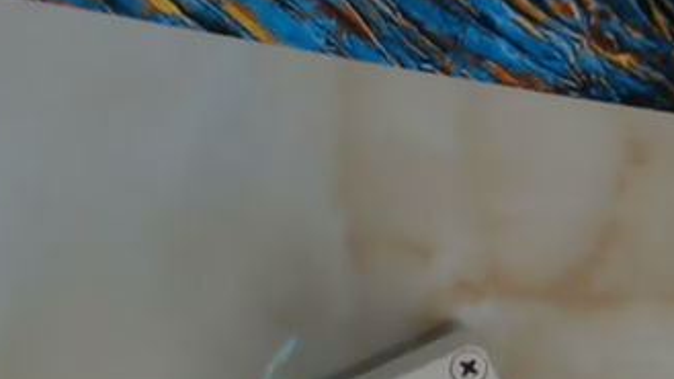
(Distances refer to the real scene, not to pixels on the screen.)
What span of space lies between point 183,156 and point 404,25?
103mm

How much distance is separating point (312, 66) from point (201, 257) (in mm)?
88

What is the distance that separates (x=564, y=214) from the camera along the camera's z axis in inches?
14.54

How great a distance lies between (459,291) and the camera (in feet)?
1.217

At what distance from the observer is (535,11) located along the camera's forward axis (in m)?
0.372

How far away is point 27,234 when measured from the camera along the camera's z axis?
0.381 meters

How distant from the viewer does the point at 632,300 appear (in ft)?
1.203

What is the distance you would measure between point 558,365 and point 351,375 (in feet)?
0.278

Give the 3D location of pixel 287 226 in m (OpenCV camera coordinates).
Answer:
(-0.020, 0.015, 0.376)

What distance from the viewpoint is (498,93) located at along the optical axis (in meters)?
0.373

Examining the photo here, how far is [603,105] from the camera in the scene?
0.369 meters

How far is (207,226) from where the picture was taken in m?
0.377

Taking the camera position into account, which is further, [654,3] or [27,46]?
[27,46]

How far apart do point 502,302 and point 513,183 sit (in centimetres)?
4.8

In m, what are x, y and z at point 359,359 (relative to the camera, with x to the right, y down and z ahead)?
(0.009, 0.069, 0.372)

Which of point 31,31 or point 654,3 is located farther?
point 31,31

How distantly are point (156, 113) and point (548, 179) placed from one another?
0.522 ft

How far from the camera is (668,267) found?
1.201ft

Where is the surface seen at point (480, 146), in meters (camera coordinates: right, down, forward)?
(0.058, -0.017, 0.372)

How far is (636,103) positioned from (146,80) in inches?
7.75
